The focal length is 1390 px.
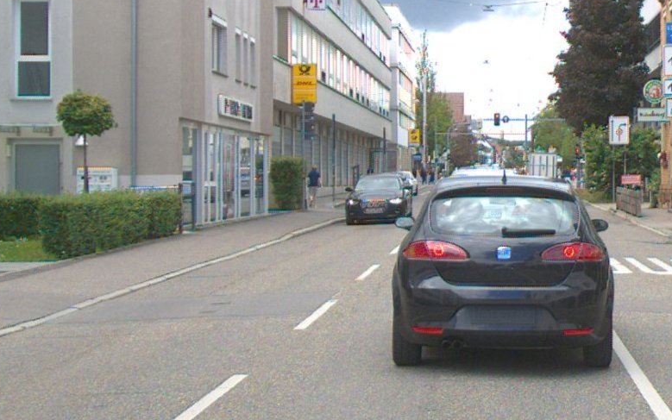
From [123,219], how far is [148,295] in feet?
27.1

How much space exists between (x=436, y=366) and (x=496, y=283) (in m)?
1.08

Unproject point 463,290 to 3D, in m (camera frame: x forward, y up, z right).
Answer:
(10.24, -0.56, 0.94)

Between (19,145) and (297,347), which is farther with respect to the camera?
(19,145)

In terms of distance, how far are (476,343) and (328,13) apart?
208 feet

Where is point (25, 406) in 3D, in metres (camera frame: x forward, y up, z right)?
(9.93, -1.27, -2.09)

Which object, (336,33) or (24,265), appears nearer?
(24,265)

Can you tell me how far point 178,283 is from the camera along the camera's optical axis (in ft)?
67.7

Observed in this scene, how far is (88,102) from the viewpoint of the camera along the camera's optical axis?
102 feet

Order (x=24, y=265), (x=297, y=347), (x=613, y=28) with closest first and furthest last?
(x=297, y=347), (x=24, y=265), (x=613, y=28)

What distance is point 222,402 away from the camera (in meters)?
9.49

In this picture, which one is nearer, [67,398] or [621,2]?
[67,398]

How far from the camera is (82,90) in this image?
34.0 metres

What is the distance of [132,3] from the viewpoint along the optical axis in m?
33.9

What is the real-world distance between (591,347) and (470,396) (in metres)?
1.18

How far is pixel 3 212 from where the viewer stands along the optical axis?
29.5m

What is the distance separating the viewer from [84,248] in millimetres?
24932

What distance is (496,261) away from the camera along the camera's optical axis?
32.8 feet

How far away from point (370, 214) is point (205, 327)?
90.4 feet

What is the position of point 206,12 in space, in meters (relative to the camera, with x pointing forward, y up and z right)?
(36.20, 4.80, -3.25)

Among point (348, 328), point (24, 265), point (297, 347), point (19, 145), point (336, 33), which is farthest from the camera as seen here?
point (336, 33)

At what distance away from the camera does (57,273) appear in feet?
69.6

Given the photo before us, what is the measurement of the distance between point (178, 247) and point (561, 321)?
18.5 metres
